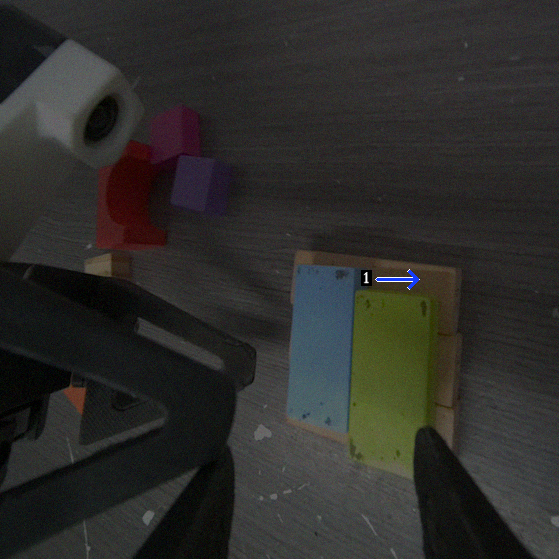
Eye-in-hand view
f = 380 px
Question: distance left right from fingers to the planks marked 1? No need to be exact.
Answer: 38 mm to the right or so.

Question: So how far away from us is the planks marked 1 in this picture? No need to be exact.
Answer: Roughly 155 mm.

